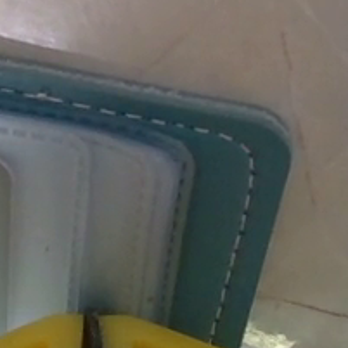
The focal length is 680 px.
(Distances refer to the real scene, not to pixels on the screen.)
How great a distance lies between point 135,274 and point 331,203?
0.99 inches

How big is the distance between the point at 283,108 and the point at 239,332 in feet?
0.11

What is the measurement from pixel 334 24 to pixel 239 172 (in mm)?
20

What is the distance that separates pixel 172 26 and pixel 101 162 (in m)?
0.02

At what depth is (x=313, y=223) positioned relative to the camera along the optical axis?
3.32 inches

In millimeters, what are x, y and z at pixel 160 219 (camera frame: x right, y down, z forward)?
(-2, 5, 82)

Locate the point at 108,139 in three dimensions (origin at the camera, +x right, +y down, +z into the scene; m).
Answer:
(-0.007, -0.004, 0.076)

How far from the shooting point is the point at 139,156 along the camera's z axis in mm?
77

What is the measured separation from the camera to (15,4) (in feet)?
0.24

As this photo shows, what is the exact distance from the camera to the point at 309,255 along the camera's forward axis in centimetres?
8.7

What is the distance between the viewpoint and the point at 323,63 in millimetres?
72

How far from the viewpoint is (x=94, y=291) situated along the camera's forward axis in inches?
3.51

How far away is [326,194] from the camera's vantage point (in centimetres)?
8.1

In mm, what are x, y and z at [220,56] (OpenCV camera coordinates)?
(5, -13, 73)

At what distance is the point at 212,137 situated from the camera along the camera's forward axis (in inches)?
3.05

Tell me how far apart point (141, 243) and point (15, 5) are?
32mm

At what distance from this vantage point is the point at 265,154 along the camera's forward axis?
0.257 ft
